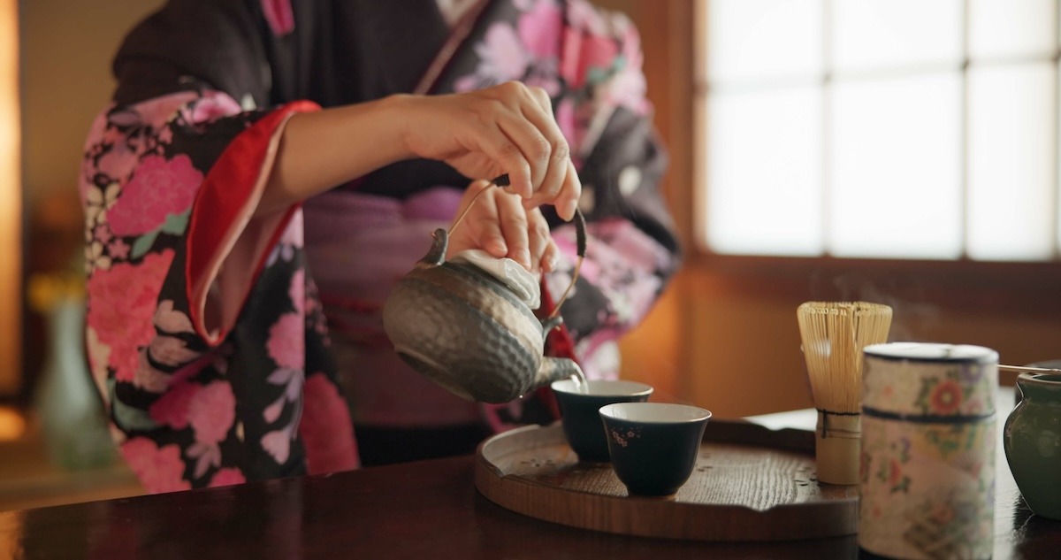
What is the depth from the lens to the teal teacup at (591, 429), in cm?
90.9
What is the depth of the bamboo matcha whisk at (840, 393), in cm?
83.1
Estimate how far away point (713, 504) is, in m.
0.807
